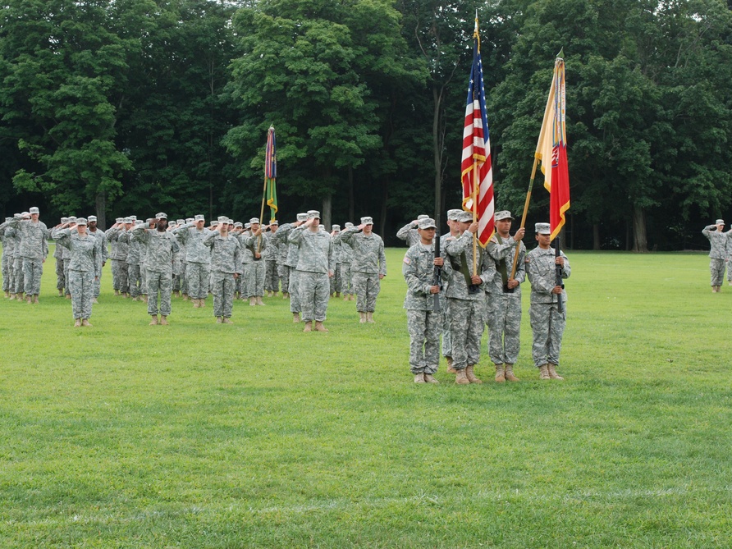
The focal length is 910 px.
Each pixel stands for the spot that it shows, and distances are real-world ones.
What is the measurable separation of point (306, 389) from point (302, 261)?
653 centimetres

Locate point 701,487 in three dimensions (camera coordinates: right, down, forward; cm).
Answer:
(255, 163, 699)

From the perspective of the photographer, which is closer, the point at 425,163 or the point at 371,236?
the point at 371,236

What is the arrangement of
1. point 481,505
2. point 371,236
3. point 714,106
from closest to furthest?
point 481,505 < point 371,236 < point 714,106

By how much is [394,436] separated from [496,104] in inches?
1959

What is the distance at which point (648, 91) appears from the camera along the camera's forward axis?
5137 cm

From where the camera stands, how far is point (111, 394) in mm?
10457

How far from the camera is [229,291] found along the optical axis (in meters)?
18.1

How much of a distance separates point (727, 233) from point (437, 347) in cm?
1764

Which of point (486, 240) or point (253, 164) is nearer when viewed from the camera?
point (486, 240)

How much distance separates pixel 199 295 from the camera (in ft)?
70.5

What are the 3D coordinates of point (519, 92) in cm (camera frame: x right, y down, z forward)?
(920, -1090, 5478)

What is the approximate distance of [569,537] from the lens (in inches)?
234

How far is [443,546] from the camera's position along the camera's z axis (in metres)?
5.81

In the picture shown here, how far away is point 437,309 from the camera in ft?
36.8

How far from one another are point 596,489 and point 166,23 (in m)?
61.8

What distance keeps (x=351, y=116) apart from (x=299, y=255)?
136 feet

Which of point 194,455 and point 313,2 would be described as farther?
point 313,2

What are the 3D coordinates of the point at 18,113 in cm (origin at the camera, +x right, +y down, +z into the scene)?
(-2269, -1050, 5948)

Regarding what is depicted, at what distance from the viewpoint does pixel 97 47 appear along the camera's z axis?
60.3 metres

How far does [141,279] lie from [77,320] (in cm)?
639

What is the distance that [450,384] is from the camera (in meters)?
11.3

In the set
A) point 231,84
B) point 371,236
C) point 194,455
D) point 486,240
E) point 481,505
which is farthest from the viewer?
point 231,84
